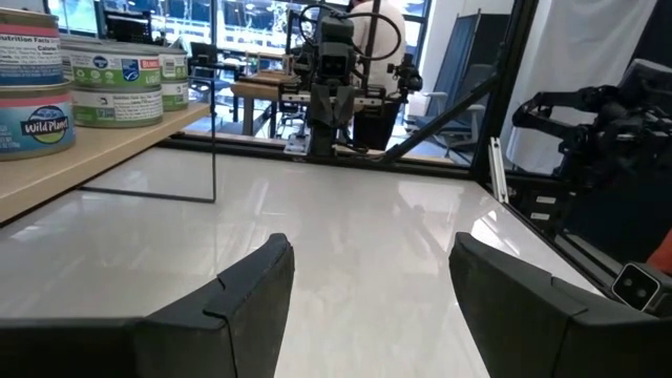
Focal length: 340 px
How far forward must the end effector still travel before its fingertips come level with the tuna can at <36, 105> (m)? 0.239 metres
Would you need to slide right to line up with the tuna can at <36, 105>? No
Wrist camera view: which way, up or down, to aim the gripper at the tuna can at <36, 105>? Up
